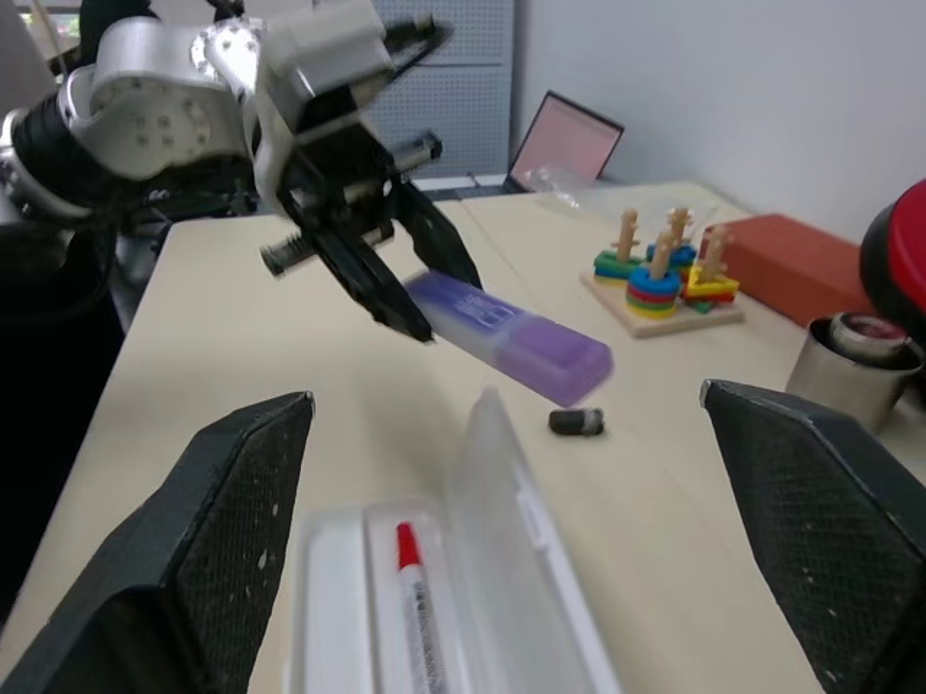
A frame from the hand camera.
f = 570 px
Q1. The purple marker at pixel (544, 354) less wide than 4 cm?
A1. Yes

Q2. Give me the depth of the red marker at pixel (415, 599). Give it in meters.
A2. 0.29 m

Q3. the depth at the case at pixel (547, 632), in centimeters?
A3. 22 cm

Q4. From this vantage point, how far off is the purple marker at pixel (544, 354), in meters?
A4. 0.22 m

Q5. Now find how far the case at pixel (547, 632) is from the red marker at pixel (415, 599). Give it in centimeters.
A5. 10 cm

